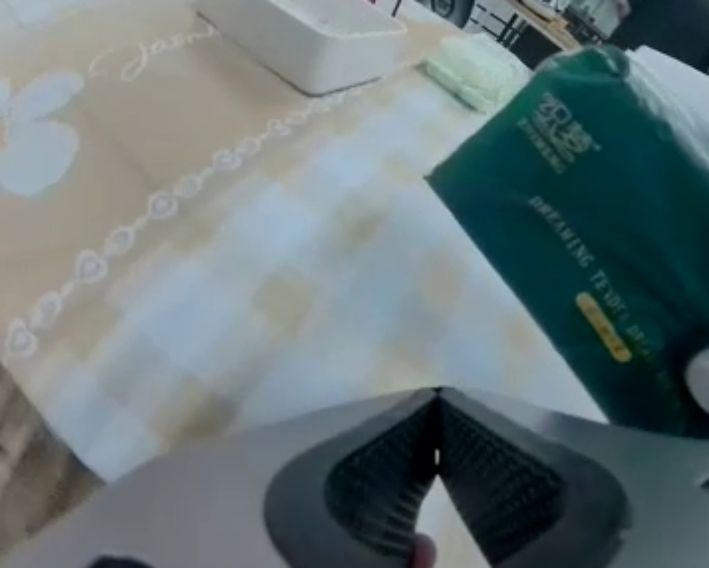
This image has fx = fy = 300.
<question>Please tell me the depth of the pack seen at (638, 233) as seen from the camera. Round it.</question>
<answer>Depth: 7 centimetres.</answer>
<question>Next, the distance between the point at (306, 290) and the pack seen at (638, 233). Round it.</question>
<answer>Around 16 centimetres.</answer>
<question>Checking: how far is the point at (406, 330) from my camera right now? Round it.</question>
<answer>18 centimetres from the camera.</answer>
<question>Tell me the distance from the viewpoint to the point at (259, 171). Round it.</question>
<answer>Estimated at 20 centimetres.</answer>
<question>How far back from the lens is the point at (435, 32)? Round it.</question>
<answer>Around 43 centimetres.</answer>
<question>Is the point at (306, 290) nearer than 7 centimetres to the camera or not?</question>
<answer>no</answer>
